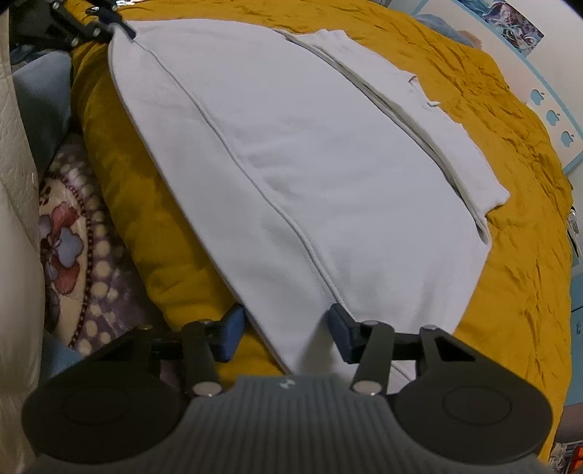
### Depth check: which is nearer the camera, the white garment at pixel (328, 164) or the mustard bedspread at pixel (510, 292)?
white garment

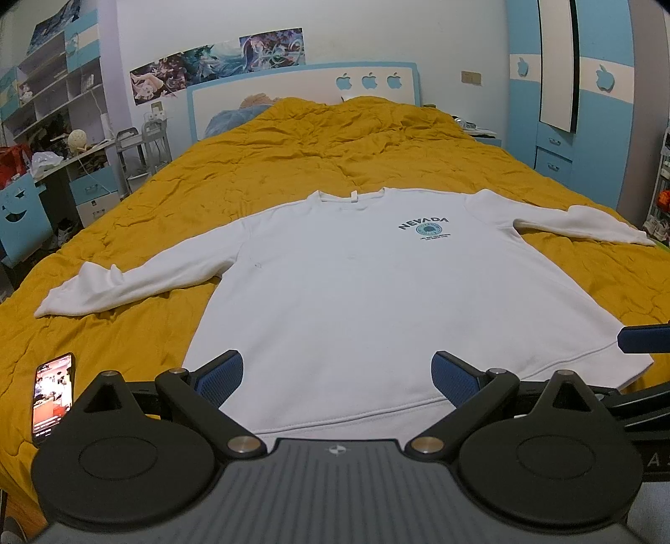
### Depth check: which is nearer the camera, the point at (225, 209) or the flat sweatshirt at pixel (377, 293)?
flat sweatshirt at pixel (377, 293)

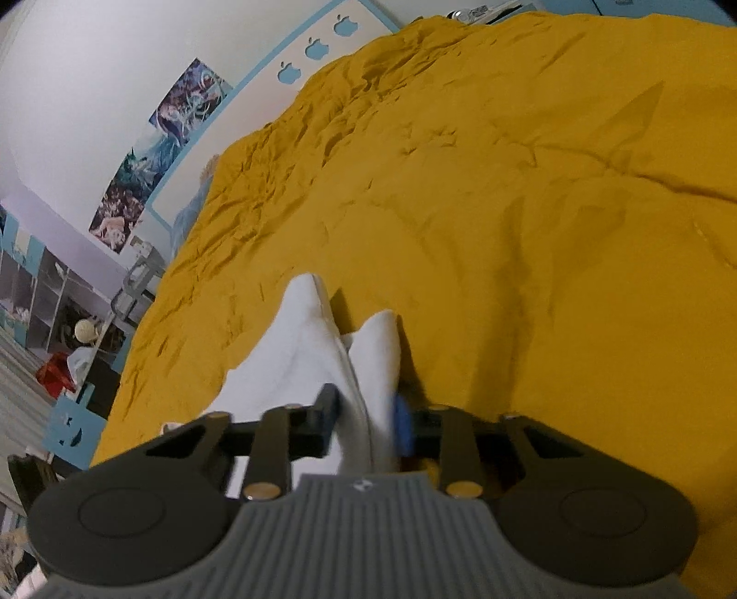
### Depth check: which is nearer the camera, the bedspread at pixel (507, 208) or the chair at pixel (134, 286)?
bedspread

